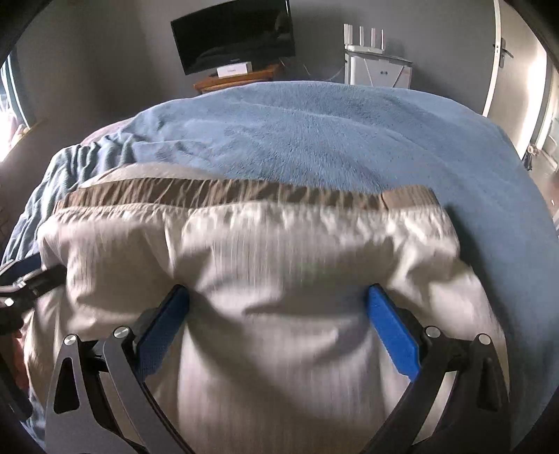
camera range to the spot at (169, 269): 0.107 m
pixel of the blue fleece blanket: (314, 132)
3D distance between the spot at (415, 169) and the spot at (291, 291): 0.228 m
